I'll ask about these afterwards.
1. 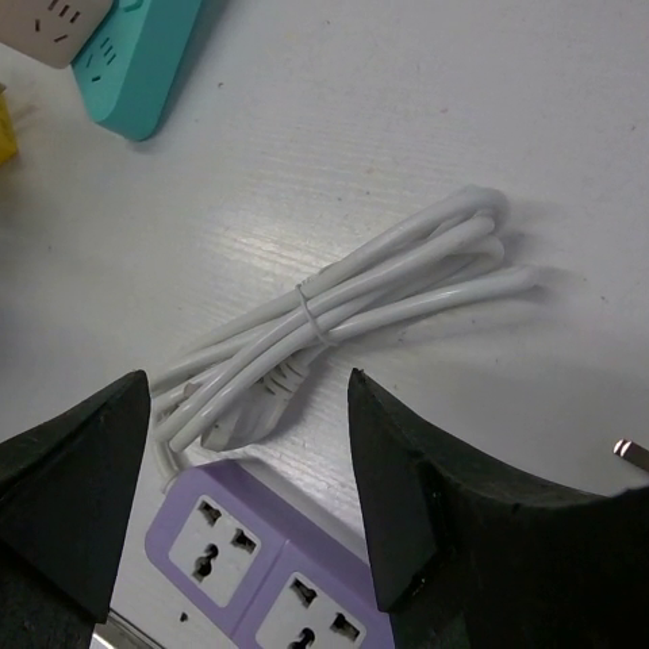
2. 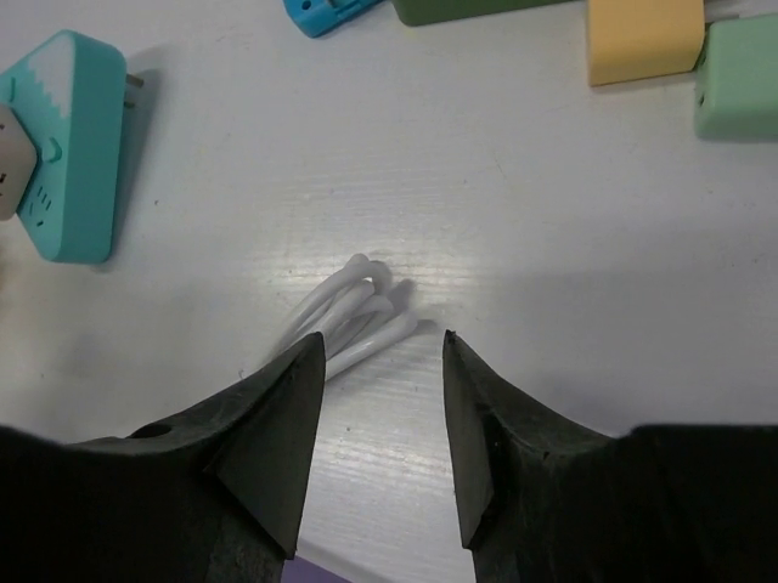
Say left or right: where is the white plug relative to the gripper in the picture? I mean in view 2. left
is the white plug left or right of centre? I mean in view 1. left
